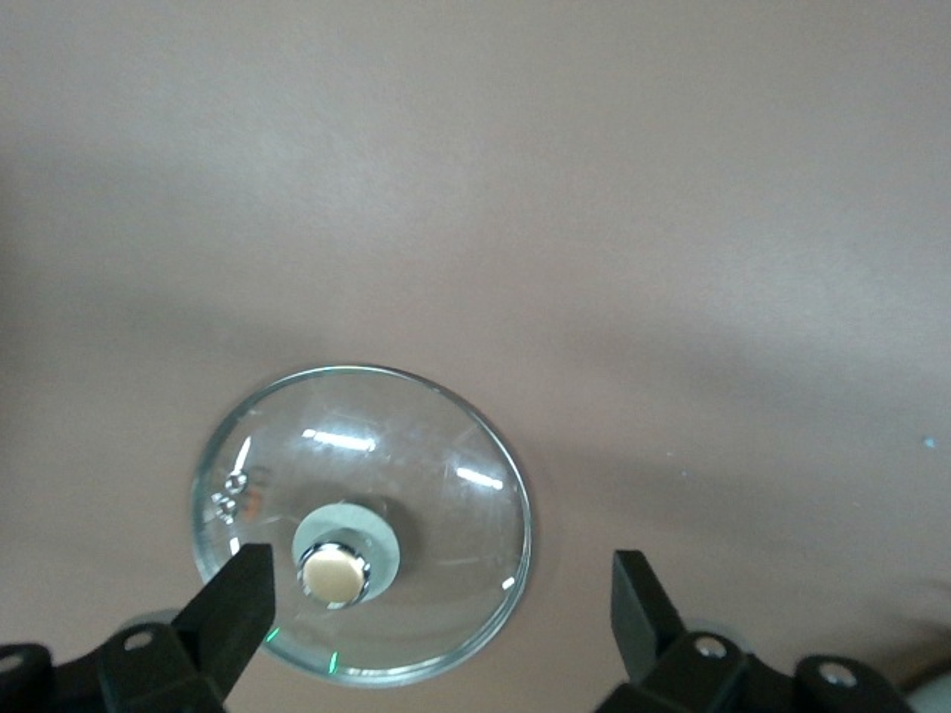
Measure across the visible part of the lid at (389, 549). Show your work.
True size: about 24.1 cm
Edge pixels: (254, 396), (477, 649)
Size in pixels = sqrt((477 - 254)^2 + (649 - 396)^2) = 337 px
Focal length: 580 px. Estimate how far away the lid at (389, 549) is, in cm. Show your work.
Distance = focal length * true size / size in pixels = 580 * 24.1 / 337 = 41.5 cm
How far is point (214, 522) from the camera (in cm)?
41.0
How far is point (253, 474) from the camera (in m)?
0.402
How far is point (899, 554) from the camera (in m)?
0.393
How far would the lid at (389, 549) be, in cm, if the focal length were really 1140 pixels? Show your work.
Distance = focal length * true size / size in pixels = 1140 * 24.1 / 337 = 81.5 cm
